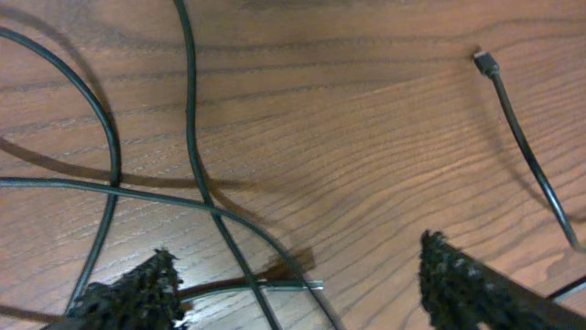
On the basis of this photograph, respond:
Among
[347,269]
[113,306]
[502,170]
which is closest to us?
[113,306]

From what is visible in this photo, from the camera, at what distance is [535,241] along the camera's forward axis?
24.7 cm

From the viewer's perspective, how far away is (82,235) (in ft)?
0.543

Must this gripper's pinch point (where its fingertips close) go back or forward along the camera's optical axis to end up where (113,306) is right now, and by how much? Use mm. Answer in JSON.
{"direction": "back", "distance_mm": 28}

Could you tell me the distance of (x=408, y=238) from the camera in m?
0.217

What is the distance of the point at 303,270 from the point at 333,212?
4.4cm

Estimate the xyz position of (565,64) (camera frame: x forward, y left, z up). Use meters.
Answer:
(0.244, -0.227, 0.082)

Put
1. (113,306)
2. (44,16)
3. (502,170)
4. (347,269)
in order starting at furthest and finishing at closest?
1. (502,170)
2. (347,269)
3. (44,16)
4. (113,306)

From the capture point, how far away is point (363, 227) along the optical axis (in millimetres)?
208

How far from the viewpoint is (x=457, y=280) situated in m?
0.079

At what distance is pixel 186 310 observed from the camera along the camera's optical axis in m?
0.181

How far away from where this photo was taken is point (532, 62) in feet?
0.773

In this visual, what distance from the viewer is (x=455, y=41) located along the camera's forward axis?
0.217m

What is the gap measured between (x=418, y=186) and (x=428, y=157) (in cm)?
2.3

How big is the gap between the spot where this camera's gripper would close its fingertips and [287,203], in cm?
9.9

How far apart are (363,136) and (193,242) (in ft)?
0.427

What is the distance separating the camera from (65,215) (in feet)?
0.534

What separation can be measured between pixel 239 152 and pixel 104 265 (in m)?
0.101

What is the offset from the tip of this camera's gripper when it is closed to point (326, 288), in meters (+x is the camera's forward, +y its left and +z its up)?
(0.109, -0.025, -0.051)

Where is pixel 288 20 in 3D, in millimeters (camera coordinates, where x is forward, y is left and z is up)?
(187, 1, 90)

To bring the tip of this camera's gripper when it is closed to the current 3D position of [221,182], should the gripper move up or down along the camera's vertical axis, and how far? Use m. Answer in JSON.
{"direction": "up", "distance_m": 0.023}

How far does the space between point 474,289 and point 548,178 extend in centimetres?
24.5

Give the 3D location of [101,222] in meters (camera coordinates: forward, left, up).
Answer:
(0.167, 0.107, -0.033)

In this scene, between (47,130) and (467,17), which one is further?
(467,17)

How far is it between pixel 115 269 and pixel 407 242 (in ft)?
0.634

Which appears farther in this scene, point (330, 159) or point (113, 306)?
point (330, 159)

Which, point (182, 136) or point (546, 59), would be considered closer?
point (182, 136)
